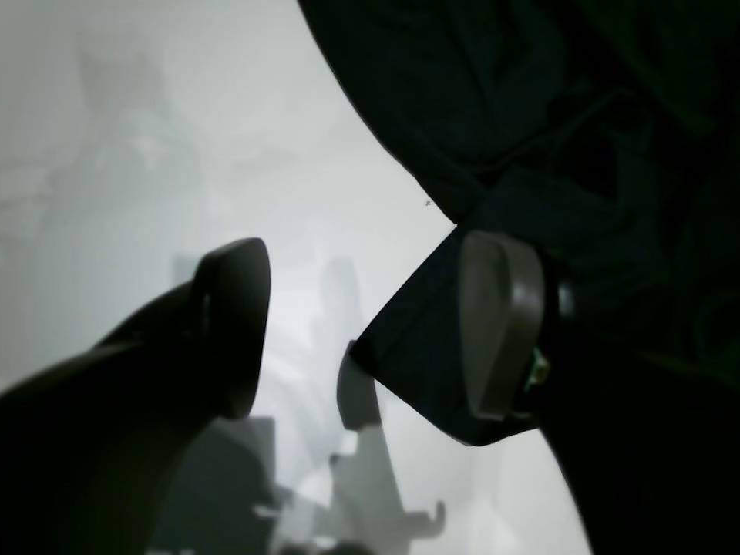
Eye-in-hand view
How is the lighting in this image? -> It is dim and high in contrast, with deep dark areas and soft shadows on the pale surface.
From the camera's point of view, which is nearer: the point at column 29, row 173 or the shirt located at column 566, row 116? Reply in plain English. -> Of the point at column 29, row 173 and the shirt located at column 566, row 116, the lower depth value goes to the point at column 29, row 173.
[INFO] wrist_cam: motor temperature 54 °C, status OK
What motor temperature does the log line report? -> 54 °C
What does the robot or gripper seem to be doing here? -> It seems to be handling a piece of cloth laid on a flat surface, perhaps to fold or straighten it.
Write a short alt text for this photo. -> Two dark gripper fingers reach over a crumpled dark garment on a pale surface.
